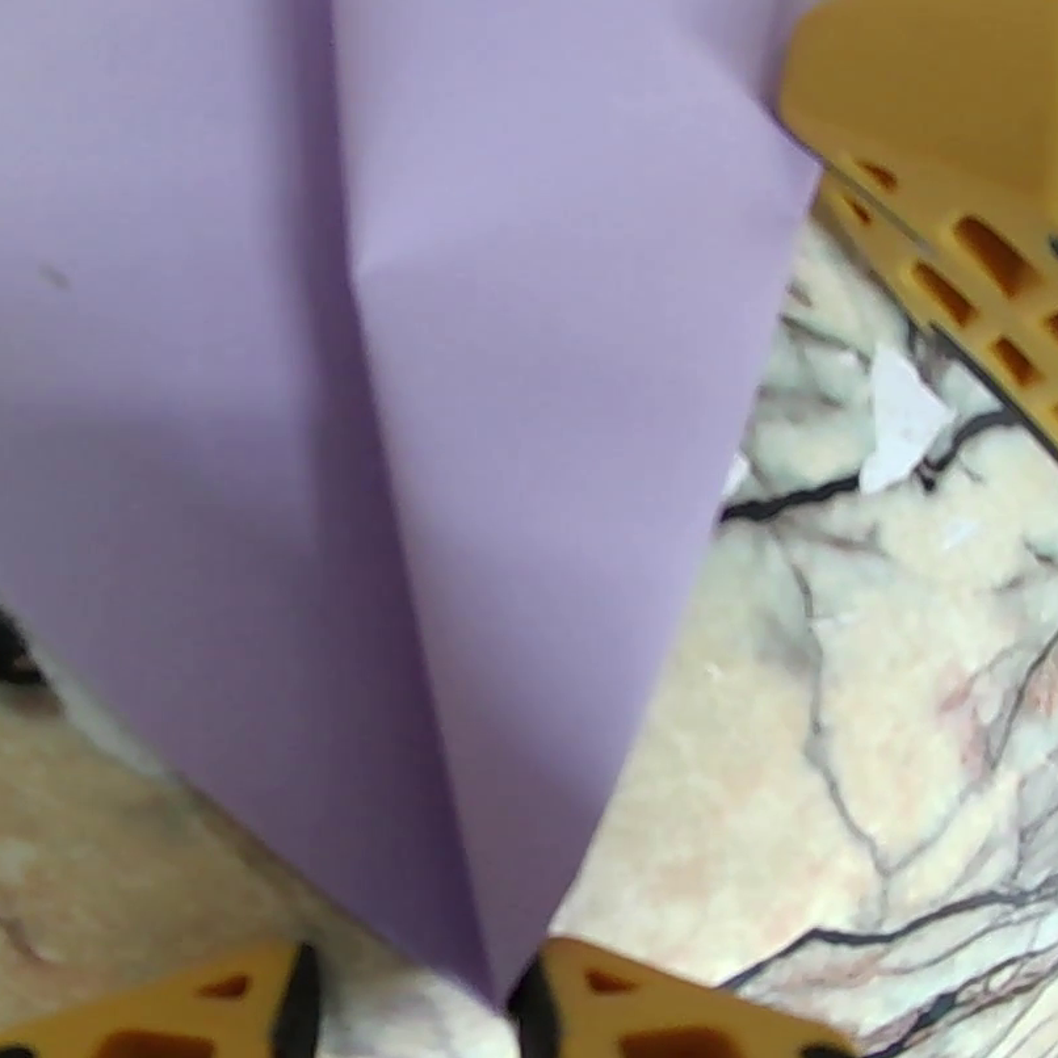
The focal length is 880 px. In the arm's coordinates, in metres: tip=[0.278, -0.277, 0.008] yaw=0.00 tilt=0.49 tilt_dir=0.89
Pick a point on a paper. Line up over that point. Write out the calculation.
Paper: at (302, 286)
Where the gripper would land: (372, 942)
Gap right in the picture ≈ -0.007 m
Gap up in the picture ≈ 0.070 m
Picture right, in the arm's axes = (cos(yaw), sin(yaw)) = (cos(0.00), sin(0.00)) = (1.000, 0.000)
Picture up, in the arm's axes = (-sin(yaw), cos(yaw)) = (0.000, 1.000)
Move = gap right × picture right + gap up × picture up = -0.007 × (1.000, 0.000) + 0.070 × (0.000, 1.000) = (-0.007, 0.070) m
New position = tip + move = (0.278, -0.277) + (-0.007, 0.070) = (0.271, -0.207) m
Length of the move = √((-0.007)² + 0.070²) = 0.070 m
Lined up to begin with (within 0.02 m)? 0.070 ≥ 0.02, so no
